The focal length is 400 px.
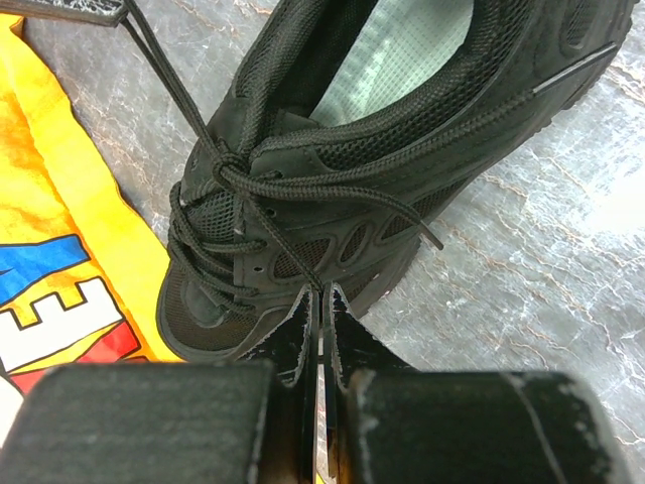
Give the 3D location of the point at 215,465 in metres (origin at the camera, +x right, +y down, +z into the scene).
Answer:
(-0.008, 0.016, 0.029)

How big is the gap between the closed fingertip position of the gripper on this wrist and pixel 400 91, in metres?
0.08

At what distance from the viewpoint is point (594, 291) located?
0.594 feet

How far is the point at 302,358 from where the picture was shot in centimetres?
8.1

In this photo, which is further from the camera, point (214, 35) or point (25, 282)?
point (25, 282)

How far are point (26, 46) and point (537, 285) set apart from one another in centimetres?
39.7

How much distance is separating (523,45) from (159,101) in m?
0.24

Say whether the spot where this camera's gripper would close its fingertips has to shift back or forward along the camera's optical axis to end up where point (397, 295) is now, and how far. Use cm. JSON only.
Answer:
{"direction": "forward", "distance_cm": 7.6}

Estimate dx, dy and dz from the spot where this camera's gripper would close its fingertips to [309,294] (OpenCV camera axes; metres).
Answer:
(-0.005, -0.001, -0.016)

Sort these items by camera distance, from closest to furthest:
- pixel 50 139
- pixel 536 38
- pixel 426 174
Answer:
1. pixel 536 38
2. pixel 426 174
3. pixel 50 139

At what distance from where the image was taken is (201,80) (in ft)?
0.82

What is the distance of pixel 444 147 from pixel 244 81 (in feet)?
0.22

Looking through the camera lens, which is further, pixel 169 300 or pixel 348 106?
pixel 169 300

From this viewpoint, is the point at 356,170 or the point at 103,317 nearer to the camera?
the point at 356,170

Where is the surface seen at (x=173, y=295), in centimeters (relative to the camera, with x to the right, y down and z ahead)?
(-8.1, 2.7, 20.7)

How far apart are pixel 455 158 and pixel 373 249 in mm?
49

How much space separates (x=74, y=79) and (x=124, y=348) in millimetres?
211

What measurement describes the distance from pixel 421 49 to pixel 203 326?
0.15 metres

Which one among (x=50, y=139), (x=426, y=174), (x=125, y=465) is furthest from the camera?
(x=50, y=139)

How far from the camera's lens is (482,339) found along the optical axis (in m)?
0.21

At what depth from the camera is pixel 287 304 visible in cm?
17.6

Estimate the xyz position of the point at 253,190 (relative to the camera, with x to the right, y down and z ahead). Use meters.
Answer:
(-0.022, -0.016, 0.117)

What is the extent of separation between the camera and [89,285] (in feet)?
0.93

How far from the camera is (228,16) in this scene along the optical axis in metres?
0.23

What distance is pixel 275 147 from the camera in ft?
0.38

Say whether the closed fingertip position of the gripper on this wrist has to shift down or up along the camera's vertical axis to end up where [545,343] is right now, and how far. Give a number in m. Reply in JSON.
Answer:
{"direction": "down", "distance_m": 0.031}

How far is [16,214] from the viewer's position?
0.29 metres
